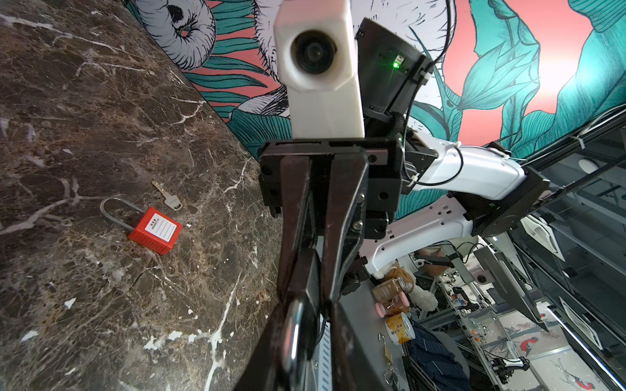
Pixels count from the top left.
Estimate how far the loose key at pixel (167, 196) sits to the left or right of the gripper tips. (Unit: millimetres)
left by 206
Would moving the gripper 500 mm in its pointing direction leave it still before the loose key at pixel (167, 196)?
Nope
